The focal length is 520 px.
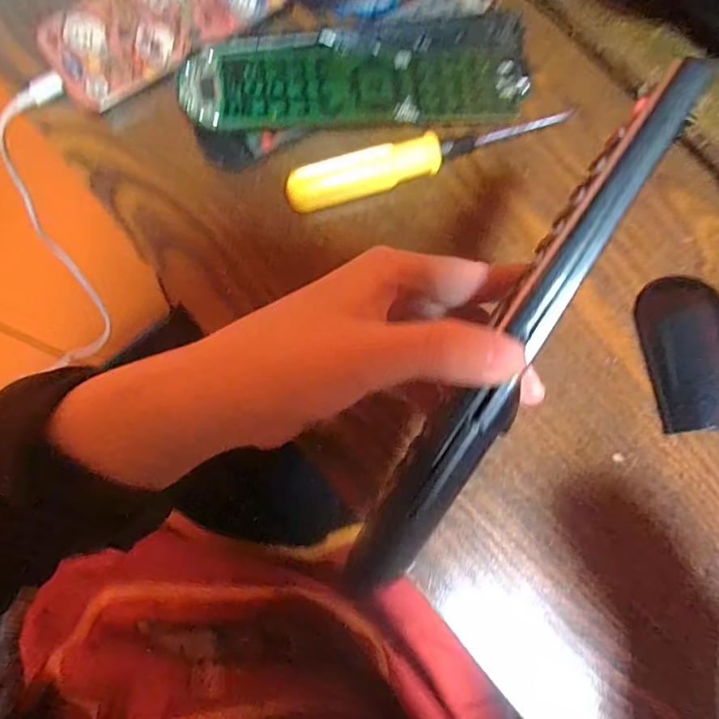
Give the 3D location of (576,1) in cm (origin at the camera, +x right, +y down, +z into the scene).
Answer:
(12.9, -21.3, 30.7)

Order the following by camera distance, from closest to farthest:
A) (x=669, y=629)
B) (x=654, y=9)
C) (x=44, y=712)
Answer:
1. (x=669, y=629)
2. (x=44, y=712)
3. (x=654, y=9)

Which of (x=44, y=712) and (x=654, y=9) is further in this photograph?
(x=654, y=9)

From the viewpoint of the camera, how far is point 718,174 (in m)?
0.28

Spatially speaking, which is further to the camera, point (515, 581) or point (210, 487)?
point (210, 487)

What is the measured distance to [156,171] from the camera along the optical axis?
289mm

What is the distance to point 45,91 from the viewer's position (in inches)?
11.57

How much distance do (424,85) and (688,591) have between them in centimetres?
28.3

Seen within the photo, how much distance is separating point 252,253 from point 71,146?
12.3 cm

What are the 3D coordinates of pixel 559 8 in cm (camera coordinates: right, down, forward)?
(11.9, -20.8, 30.5)

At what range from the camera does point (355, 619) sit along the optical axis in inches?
12.99

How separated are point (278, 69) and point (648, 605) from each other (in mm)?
316

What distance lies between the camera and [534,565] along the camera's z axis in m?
0.24

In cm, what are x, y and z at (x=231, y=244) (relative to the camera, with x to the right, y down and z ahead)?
(-6.9, -6.1, 27.7)

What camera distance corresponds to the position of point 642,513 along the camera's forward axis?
24.1cm

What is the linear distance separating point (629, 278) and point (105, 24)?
1.072 ft

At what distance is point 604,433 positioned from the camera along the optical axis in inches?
9.86

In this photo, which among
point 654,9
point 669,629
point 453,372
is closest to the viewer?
point 453,372

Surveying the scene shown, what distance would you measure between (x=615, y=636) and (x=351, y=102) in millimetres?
290

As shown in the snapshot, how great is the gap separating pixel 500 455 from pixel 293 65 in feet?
0.74

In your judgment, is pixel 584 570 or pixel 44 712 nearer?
pixel 584 570

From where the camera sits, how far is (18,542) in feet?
0.86

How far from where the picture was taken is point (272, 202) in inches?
11.19
